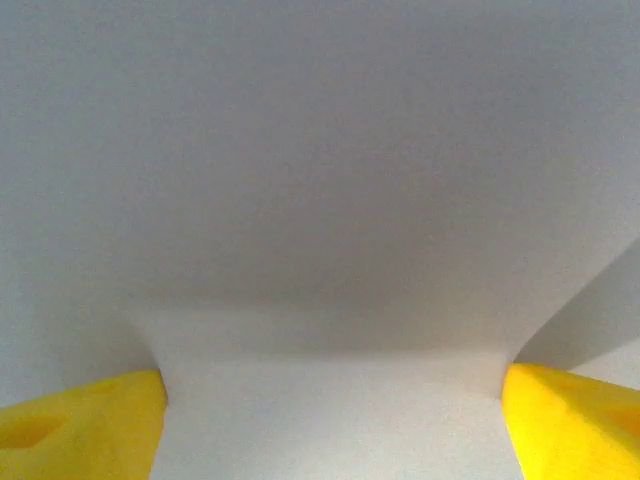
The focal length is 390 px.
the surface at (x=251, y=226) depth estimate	8 centimetres.
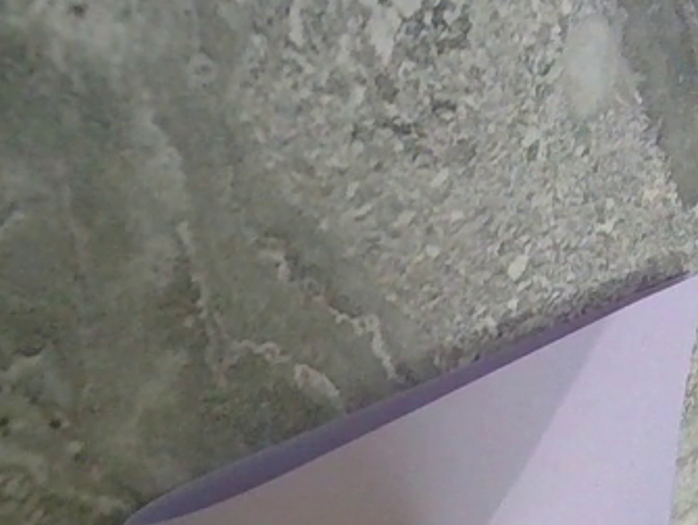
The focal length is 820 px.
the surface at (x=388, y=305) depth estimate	8 centimetres.
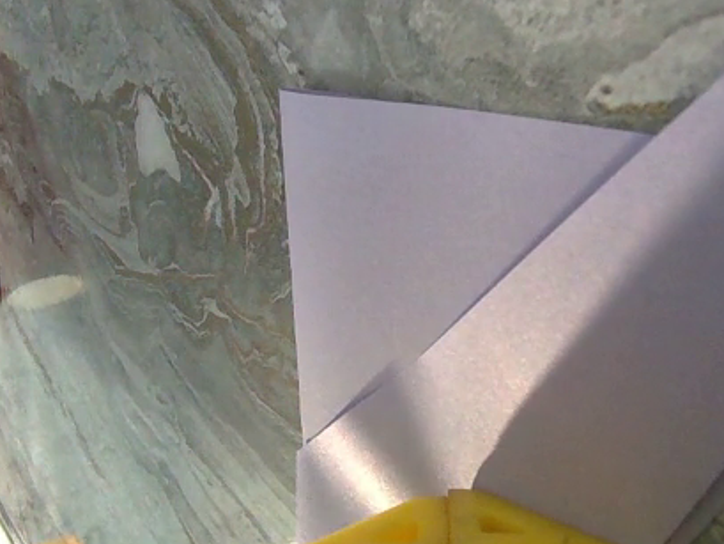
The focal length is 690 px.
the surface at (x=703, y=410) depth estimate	6 centimetres.
